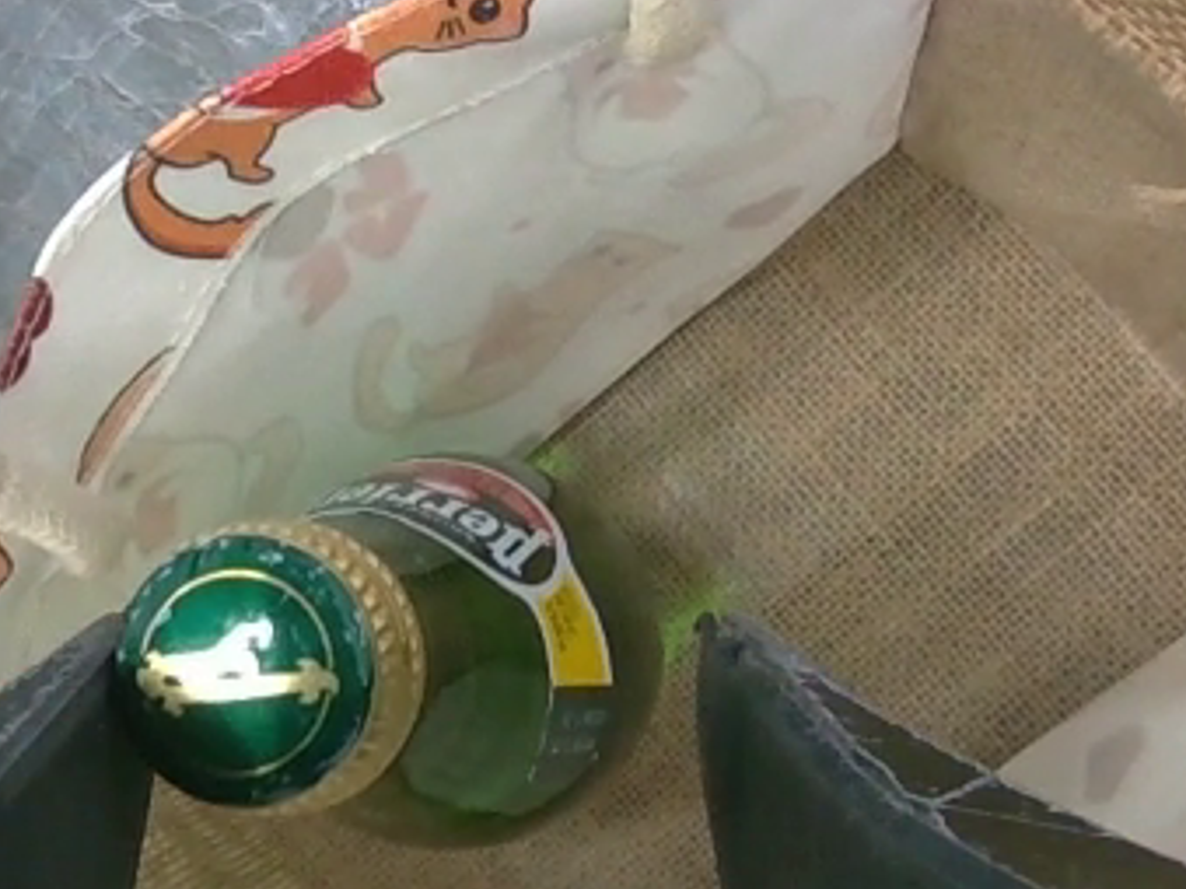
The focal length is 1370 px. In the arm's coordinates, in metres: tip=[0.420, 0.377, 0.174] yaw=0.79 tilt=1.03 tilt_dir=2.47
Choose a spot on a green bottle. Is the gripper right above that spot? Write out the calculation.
Green bottle: pixel (414, 663)
Going straight down, the gripper lands at: (423, 655)
Gap right in the picture ≈ 0.001 m
Gap up in the picture ≈ -0.001 m
Picture right, in the arm's axes = (cos(yaw), sin(yaw)) = (cos(0.79), sin(0.79)) = (0.704, 0.710)
Picture up, in the arm's axes = (-sin(yaw), cos(yaw)) = (-0.710, 0.704)
Move = gap right × picture right + gap up × picture up = 0.001 × (0.704, 0.710) + (-0.001) × (-0.710, 0.704) = (0.001, 0.000) m
New position = tip + move = (0.420, 0.377) + (0.001, 0.000) = (0.421, 0.377) m
Distance to move = √(0.001² + 0.000²) = 0.001 m
Lined up (within 0.02 m)? 0.001 < 0.02, so yes
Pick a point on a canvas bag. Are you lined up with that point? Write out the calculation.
Canvas bag: pixel (1184, 306)
Going straight down, the gripper lands at: (423, 655)
Gap right in the picture ≈ 0.118 m
Gap up in the picture ≈ 0.064 m
Picture right, in the arm's axes = (cos(yaw), sin(yaw)) = (cos(0.79), sin(0.79)) = (0.704, 0.710)
Picture up, in the arm's axes = (-sin(yaw), cos(yaw)) = (-0.710, 0.704)
Move = gap right × picture right + gap up × picture up = 0.118 × (0.704, 0.710) + 0.064 × (-0.710, 0.704) = (0.038, 0.129) m
New position = tip + move = (0.420, 0.377) + (0.038, 0.129) = (0.458, 0.506) m
Distance to move = √(0.038² + 0.129²) = 0.134 m
Lined up (within 0.02 m)? 0.134 ≥ 0.02, so no
